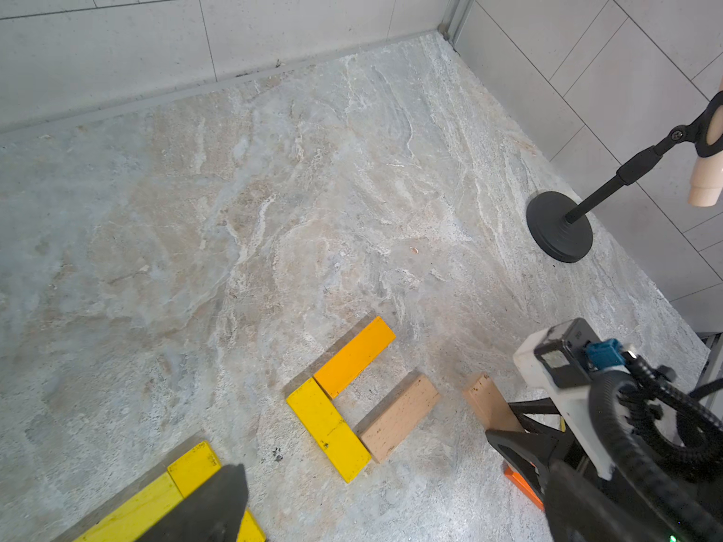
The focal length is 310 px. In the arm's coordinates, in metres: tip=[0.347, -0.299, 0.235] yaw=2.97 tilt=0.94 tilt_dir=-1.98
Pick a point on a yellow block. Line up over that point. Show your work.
Yellow block: at (328, 429)
Going straight down, the gripper lands at: (320, 459)
Error right in the image: about 0.003 m
Error up in the image: about 0.023 m
Image right, in the arm's axes = (cos(yaw), sin(yaw)) = (cos(2.97), sin(2.97)) = (-0.985, 0.171)
Image up, in the arm's axes = (-sin(yaw), cos(yaw)) = (-0.171, -0.985)
Move = error right * image right + error up * image up = 0.003 * (-0.985, 0.171) + 0.023 * (-0.171, -0.985) = (-0.007, -0.022) m
New position = tip + move = (0.347, -0.299) + (-0.007, -0.022) = (0.340, -0.321) m
Length of the move = sqrt((-0.007)^2 + (-0.022)^2) = 0.023 m
Already lined up (within 0.02 m)? 0.023 >= 0.02, so no
